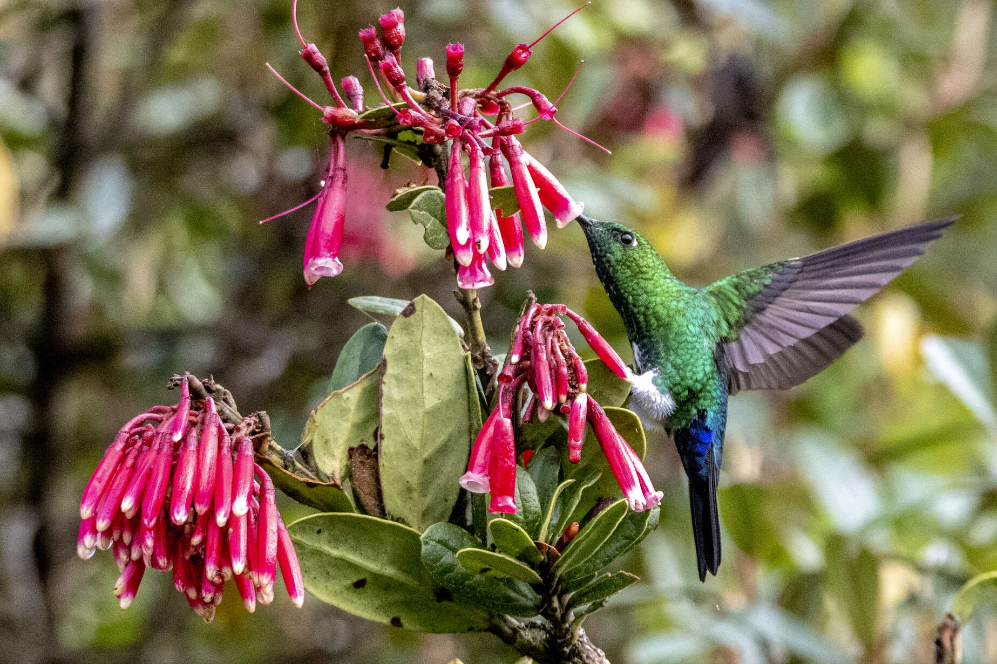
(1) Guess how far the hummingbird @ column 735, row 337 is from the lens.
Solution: 42.7 cm from the camera.
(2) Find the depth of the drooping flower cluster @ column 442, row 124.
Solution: Around 28.1 cm.
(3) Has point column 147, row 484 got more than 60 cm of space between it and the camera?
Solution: No
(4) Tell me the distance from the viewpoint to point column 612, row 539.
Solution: 28.1 cm or so.
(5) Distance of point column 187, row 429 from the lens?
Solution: 28.7 cm or so.
